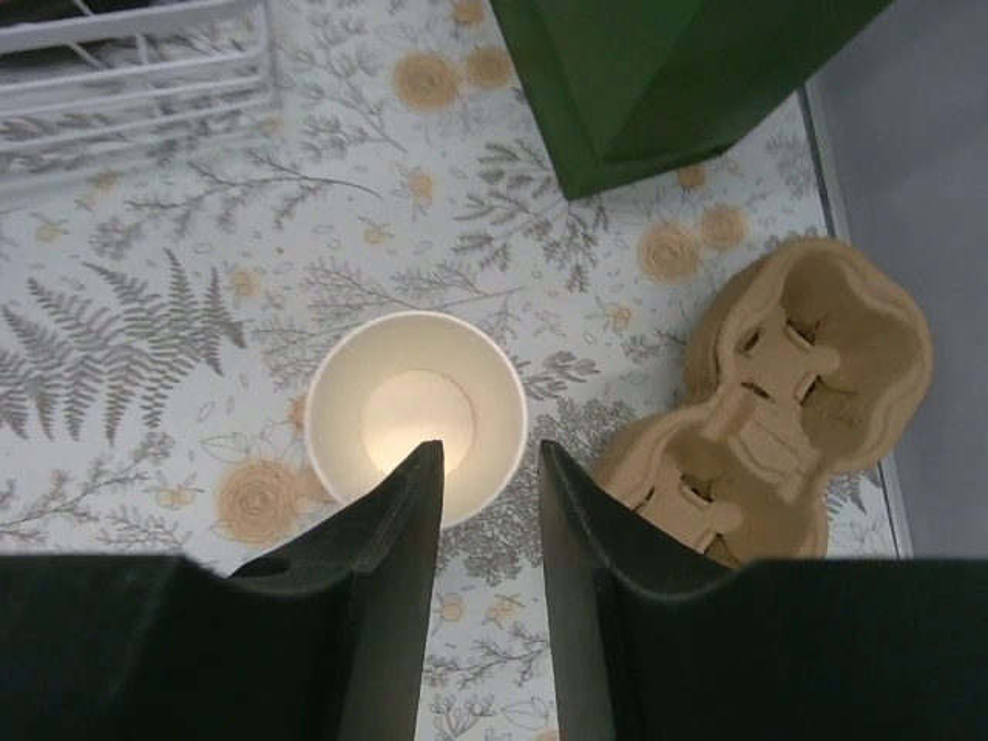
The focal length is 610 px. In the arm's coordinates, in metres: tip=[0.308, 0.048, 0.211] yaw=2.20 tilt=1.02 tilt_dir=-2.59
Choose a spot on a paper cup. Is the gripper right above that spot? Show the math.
Paper cup: at (417, 377)
Where the gripper would land: (454, 460)
Gap right in the picture ~ -0.021 m
Gap up in the picture ~ 0.046 m
Picture right, in the arm's axes = (cos(yaw), sin(yaw)) = (cos(2.20), sin(2.20)) = (-0.589, 0.808)
Picture up, in the arm's axes = (-sin(yaw), cos(yaw)) = (-0.808, -0.589)
Move = gap right * picture right + gap up * picture up = -0.021 * (-0.589, 0.808) + 0.046 * (-0.808, -0.589) = (-0.025, -0.044) m
New position = tip + move = (0.308, 0.048) + (-0.025, -0.044) = (0.283, 0.004) m
Distance to move = sqrt((-0.025)**2 + (-0.044)**2) = 0.051 m
Lined up (within 0.02 m)? 0.051 >= 0.02, so no
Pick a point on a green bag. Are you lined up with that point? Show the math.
Green bag: at (642, 88)
Where the gripper would land: (454, 460)
Gap right in the picture ~ 0.072 m
Gap up in the picture ~ 0.153 m
Picture right, in the arm's axes = (cos(yaw), sin(yaw)) = (cos(2.20), sin(2.20)) = (-0.589, 0.808)
Picture up, in the arm's axes = (-sin(yaw), cos(yaw)) = (-0.808, -0.589)
Move = gap right * picture right + gap up * picture up = 0.072 * (-0.589, 0.808) + 0.153 * (-0.808, -0.589) = (-0.166, -0.032) m
New position = tip + move = (0.308, 0.048) + (-0.166, -0.032) = (0.142, 0.016) m
Distance to move = sqrt((-0.166)**2 + (-0.032)**2) = 0.169 m
Lined up (within 0.02 m)? 0.169 >= 0.02, so no
